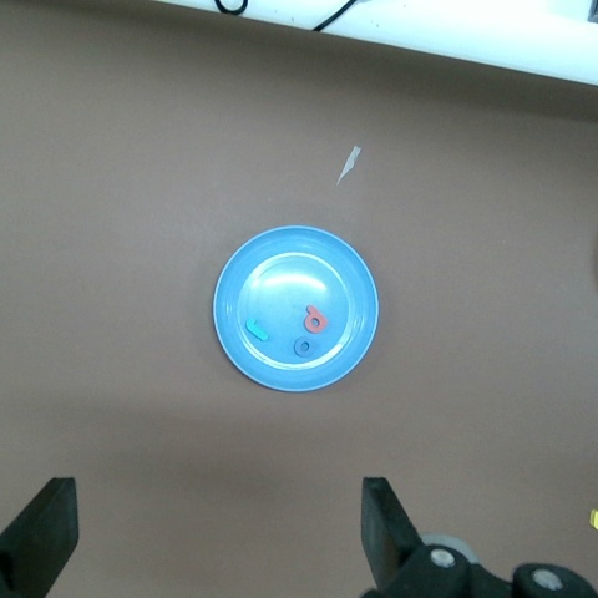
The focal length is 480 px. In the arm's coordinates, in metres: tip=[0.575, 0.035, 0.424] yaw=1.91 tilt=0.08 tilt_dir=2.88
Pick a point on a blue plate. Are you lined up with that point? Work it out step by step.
Blue plate: pixel (278, 268)
Spot straight below the gripper: (227, 351)
Offset right in the picture ~ 0.064 m
Offset up in the picture ~ 0.097 m
Picture right, in the arm's axes = (cos(yaw), sin(yaw)) = (cos(1.91), sin(1.91)) = (-0.333, 0.943)
Picture up, in the arm's axes = (-sin(yaw), cos(yaw)) = (-0.943, -0.333)
Move = offset right * picture right + offset up * picture up = 0.064 * (-0.333, 0.943) + 0.097 * (-0.943, -0.333) = (-0.113, 0.028) m
Target = tip + move = (0.575, 0.035) + (-0.113, 0.028) = (0.462, 0.063) m
Distance to move = sqrt((-0.113)**2 + 0.028**2) = 0.116 m
Lined up (within 0.02 m)? 0.116 >= 0.02, so no
